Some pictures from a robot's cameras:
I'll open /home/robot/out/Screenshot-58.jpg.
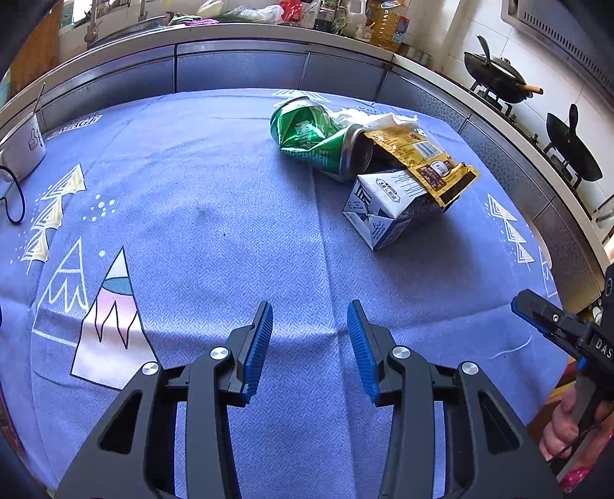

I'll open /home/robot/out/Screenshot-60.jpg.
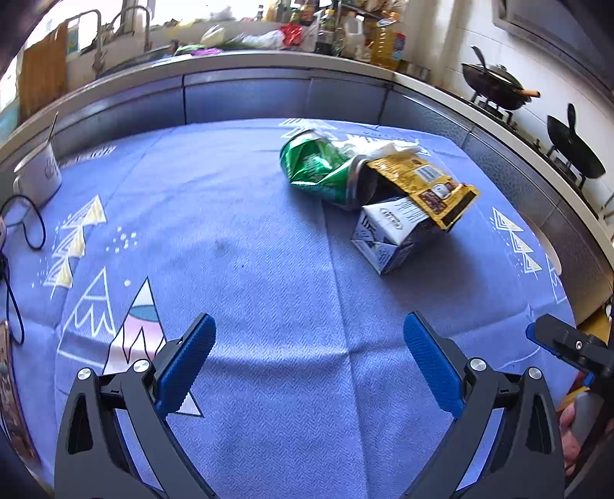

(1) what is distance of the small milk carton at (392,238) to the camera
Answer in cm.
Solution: 16.8
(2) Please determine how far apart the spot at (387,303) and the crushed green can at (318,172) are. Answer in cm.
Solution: 14.0
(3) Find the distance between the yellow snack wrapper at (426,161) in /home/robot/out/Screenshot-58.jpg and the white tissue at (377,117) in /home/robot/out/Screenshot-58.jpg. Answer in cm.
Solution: 6.3
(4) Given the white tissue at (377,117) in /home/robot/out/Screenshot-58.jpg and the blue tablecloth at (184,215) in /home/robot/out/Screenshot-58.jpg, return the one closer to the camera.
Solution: blue tablecloth
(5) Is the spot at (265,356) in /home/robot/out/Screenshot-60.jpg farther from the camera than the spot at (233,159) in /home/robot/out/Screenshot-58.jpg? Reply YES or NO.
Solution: NO
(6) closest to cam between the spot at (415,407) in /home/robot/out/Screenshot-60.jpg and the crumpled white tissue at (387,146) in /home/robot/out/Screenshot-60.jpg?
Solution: spot at (415,407) in /home/robot/out/Screenshot-60.jpg
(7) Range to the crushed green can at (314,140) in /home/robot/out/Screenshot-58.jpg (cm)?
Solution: 20.3
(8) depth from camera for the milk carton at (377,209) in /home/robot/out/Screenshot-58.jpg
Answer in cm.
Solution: 16.4
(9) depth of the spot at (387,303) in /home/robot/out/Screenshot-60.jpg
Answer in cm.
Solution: 18.4
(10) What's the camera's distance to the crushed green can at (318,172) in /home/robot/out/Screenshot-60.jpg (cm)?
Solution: 22.6
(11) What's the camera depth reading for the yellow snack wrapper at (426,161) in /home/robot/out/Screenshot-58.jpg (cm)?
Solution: 18.5
